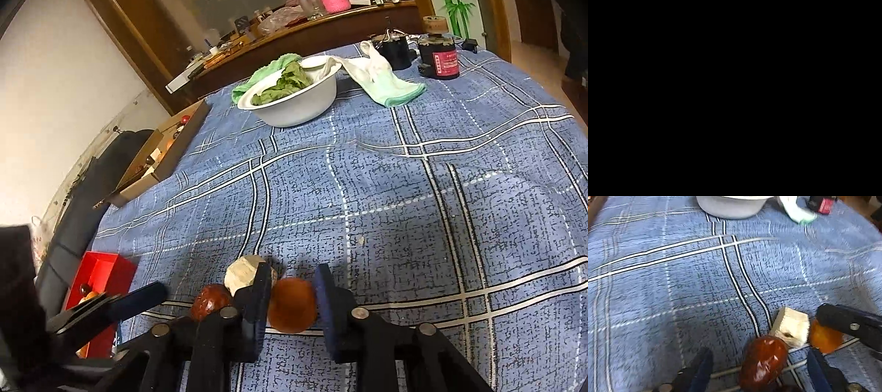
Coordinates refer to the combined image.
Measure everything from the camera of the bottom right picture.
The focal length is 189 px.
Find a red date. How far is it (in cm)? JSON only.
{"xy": [763, 367], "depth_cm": 12.9}
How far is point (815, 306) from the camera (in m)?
0.206
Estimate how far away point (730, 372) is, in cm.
14.2
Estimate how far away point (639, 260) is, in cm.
18.8
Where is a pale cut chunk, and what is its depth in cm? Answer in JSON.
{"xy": [790, 325], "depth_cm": 14.8}
